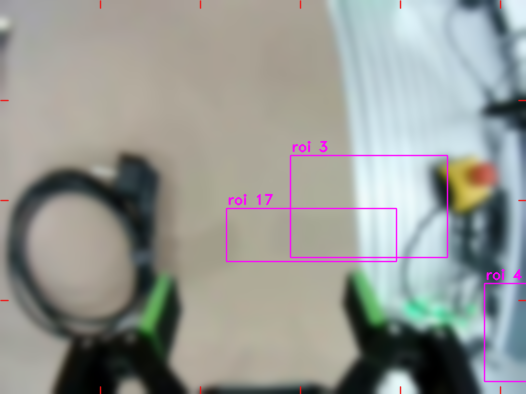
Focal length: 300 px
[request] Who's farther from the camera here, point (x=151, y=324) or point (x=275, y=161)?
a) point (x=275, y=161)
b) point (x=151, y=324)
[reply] a)
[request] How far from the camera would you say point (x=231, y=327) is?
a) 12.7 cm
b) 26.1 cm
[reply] b)
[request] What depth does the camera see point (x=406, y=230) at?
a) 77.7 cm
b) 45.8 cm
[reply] b)
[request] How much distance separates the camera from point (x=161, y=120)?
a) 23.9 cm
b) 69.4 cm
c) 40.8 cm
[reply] a)
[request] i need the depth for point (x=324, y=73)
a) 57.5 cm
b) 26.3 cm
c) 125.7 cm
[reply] b)
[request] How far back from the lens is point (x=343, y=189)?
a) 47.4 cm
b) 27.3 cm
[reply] b)
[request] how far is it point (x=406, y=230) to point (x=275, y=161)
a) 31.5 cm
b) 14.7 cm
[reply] a)
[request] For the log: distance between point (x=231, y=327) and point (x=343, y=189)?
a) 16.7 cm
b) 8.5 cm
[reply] a)
